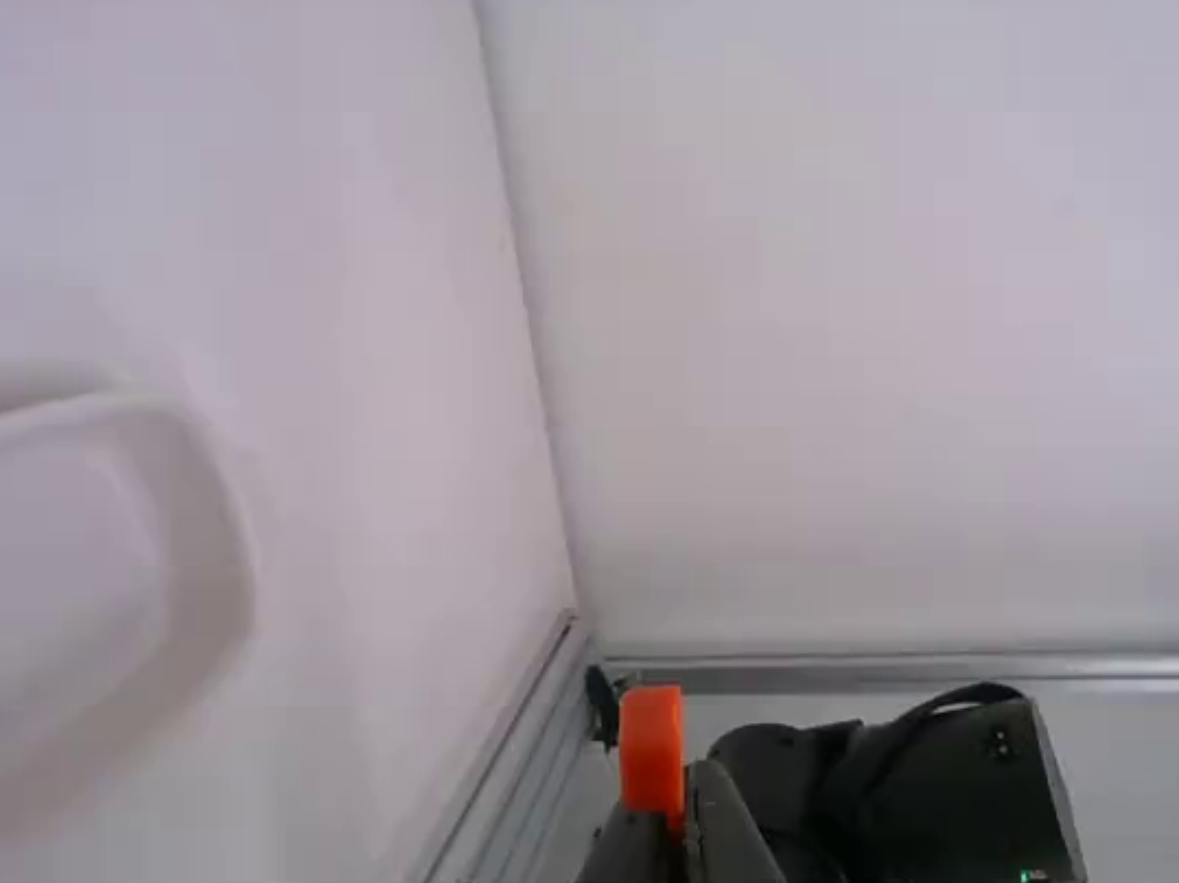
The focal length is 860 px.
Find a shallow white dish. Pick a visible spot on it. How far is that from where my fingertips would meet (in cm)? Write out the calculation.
Where the fingertips would meet: at (677, 814), depth ≈ 9.5 cm
Shallow white dish: at (101, 567), depth ≈ 37.5 cm
Forward = object depth - fingertip depth = 37.5 - 9.5 = 28.0 cm
Right of the fingertips ≈ -25.4 cm
Down from the fingertips ≈ -0.7 cm
Distance = √(forward² + right² + down²) = √(28.0² + (-25.4)² + (-0.7)²) = 37.8 cm
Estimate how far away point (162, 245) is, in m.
0.425
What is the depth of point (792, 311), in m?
0.898
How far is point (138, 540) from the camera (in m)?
0.394
